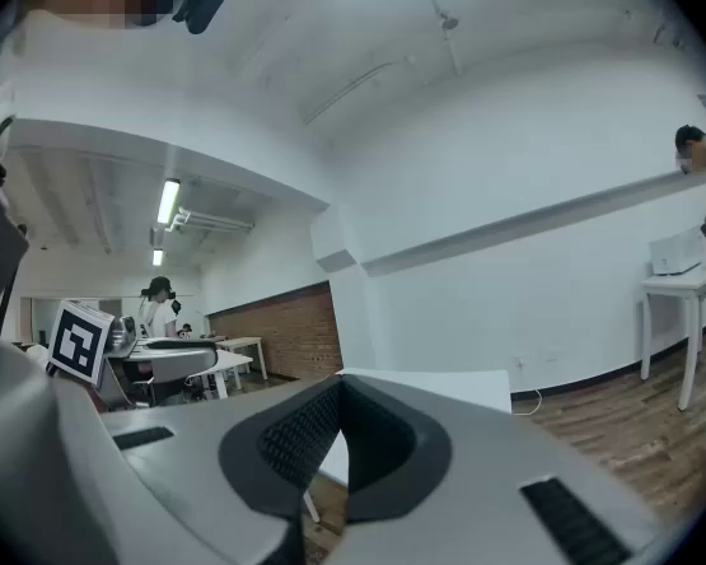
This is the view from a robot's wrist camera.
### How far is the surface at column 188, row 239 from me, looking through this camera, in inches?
107.9

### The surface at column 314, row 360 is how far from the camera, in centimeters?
205.4

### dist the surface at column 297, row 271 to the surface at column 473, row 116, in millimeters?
2156

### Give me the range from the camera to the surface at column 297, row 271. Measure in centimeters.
202.4

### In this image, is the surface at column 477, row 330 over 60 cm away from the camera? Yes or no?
yes

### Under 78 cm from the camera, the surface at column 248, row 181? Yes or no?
no

